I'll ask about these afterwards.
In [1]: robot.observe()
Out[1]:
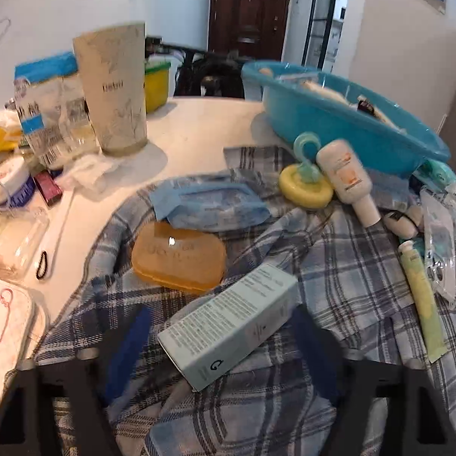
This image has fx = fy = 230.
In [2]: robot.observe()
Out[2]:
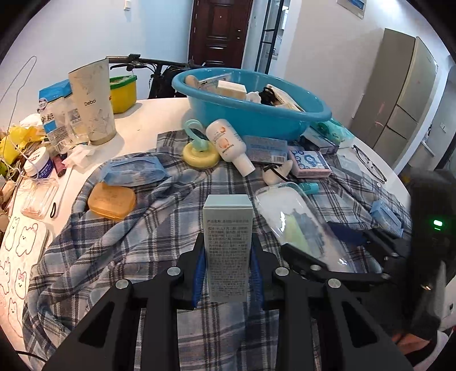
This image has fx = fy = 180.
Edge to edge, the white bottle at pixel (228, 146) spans 3.6 cm.
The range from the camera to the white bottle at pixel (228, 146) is 23.1 cm.
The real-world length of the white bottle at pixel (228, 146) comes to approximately 8.8 cm.
